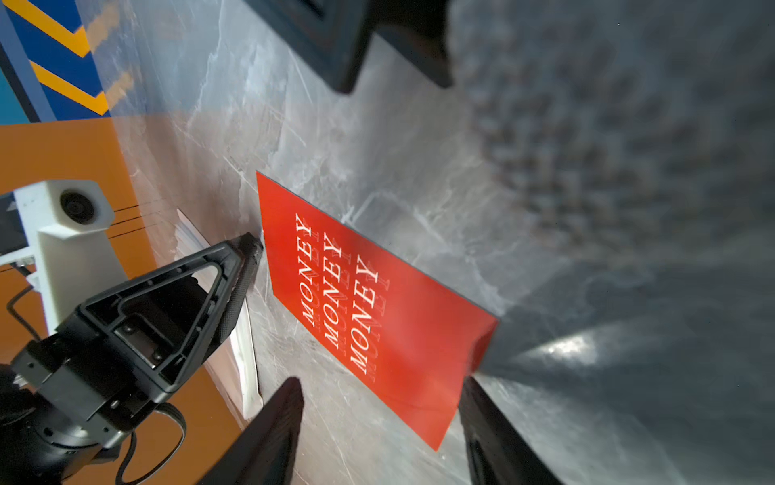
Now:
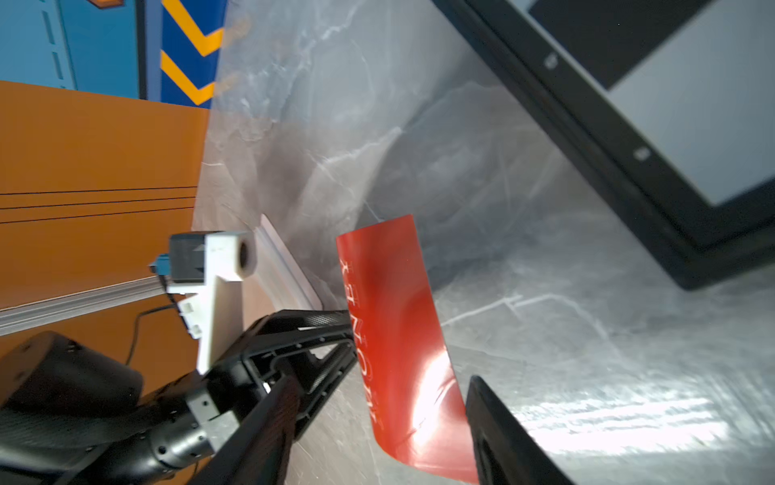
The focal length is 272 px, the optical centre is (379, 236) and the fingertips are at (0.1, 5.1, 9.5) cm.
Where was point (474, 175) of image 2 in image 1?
[276, 78]
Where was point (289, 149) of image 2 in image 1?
[164, 128]
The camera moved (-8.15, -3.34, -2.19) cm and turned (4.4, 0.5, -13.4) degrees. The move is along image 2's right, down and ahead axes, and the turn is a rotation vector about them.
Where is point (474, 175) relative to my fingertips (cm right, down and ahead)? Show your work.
Same point in image 1: (276, 78)
Lens distortion: small
Corrected for the turn = (276, 78) rotated by (-4.4, -0.5, 13.4) degrees = (313, 86)
Disparity in x = 313 − 474 = -161 px
Pixels from centre = 313 − 379 = -66 px
Depth = (focal length × move right − pixels from centre × move ahead) ÷ disparity = (272 × (-8.15) − (-66) × (-2.19)) ÷ (-161) = (-2216.8 − 144.54) ÷ (-161) = -2361.34 ÷ (-161) = 14.7 cm
Right of the camera ≈ 5.1 cm
Down from the camera ≈ -3.1 cm
From the fingertips = (right, down, depth) − fingertips = (5.1, -3.1, 14.7) − (0.1, 5.1, 9.5) = (5.0, -8.2, 5.2) cm
Is that point where the fingertips would close? no
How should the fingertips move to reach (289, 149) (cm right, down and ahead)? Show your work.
Same point in image 1: (164, 128)
Lens distortion: small
Corrected for the turn = (164, 128) rotated by (-4.4, -0.5, 13.4) degrees = (195, 105)
Disparity in x = 195 − 289 = -94 px
Pixels from centre = 195 − 379 = -184 px
Depth = (focal length × move right − pixels from centre × move ahead) ÷ disparity = (272 × (-8.15) − (-184) × (-2.19)) ÷ (-94) = (-2216.8 − 402.96) ÷ (-94) = -2619.76 ÷ (-94) = 27.9 cm
Right of the camera ≈ -9.3 cm
Down from the camera ≈ -8.3 cm
From the fingertips = (right, down, depth) − fingertips = (-9.3, -8.3, 27.9) − (0.1, 5.1, 9.5) = (-9.4, -13.4, 18.4) cm
Is that point where the fingertips would close? no
